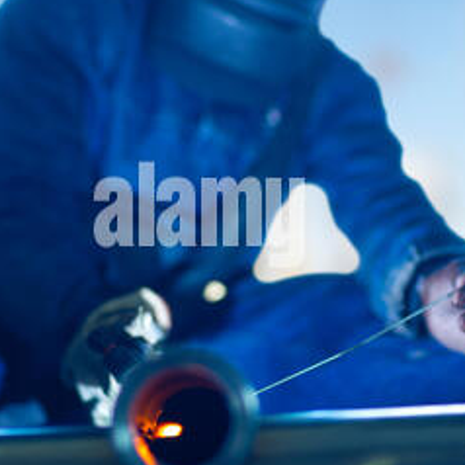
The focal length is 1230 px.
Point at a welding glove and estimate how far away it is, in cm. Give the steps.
Position in the image: (114, 348)
Endpoints: (81, 399), (153, 292)
Size in the image = √((153 - 81)² + (399 - 292)²) = 129 px
Actual size ≈ 13.8 cm
Distance from the camera = focal length · actual size / size in the image = 1230 · 13.8 / 129 = 131.6 cm
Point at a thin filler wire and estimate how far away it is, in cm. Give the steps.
Position in the image: (360, 344)
Endpoints: (254, 393), (456, 292)
Size in the image = √((456 - 254)² + (393 - 292)²) = 226 px
Actual size ≈ 25.9 cm
Distance from the camera = focal length · actual size / size in the image = 1230 · 25.9 / 226 = 141.0 cm
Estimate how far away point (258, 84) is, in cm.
150.5
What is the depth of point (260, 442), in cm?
102.7
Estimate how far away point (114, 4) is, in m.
1.50
